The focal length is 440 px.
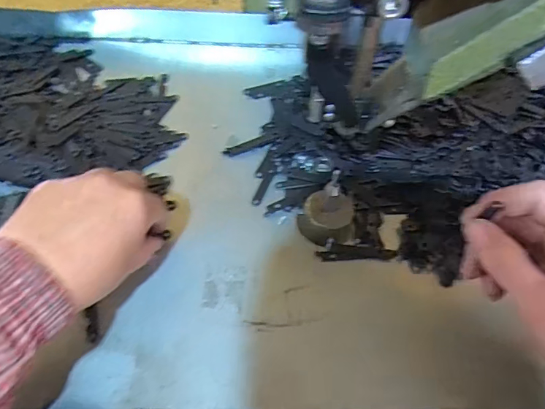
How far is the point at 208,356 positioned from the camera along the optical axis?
1.005 feet

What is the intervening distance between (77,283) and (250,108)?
270 mm

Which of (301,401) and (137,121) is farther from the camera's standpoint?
(137,121)

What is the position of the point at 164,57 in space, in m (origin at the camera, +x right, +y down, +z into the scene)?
(-0.122, -0.167, 0.504)

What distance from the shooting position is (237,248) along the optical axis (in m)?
0.36

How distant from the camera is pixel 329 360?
31.4cm

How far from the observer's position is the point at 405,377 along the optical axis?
314 mm

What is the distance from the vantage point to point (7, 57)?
0.48 m

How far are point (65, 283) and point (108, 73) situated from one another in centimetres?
30.9

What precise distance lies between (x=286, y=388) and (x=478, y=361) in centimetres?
13.6

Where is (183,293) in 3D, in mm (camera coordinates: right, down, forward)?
(-66, 66, 332)

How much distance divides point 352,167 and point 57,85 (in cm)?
30.9

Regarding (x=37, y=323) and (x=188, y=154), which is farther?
(x=188, y=154)

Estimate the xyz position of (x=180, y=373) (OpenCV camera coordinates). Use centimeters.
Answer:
(-6.1, 11.3, 29.7)

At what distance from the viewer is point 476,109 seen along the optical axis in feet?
1.43

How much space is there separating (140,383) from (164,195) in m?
0.16

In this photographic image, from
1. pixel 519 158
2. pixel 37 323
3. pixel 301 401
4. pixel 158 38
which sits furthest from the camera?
pixel 158 38

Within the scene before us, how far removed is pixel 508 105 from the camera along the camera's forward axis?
1.415ft

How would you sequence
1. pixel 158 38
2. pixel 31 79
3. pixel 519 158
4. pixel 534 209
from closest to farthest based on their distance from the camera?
pixel 534 209 → pixel 519 158 → pixel 31 79 → pixel 158 38

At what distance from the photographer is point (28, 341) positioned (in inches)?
8.76

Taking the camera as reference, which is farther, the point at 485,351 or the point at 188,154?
the point at 188,154

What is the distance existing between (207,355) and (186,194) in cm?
14.2

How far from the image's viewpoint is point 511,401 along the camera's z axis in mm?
299
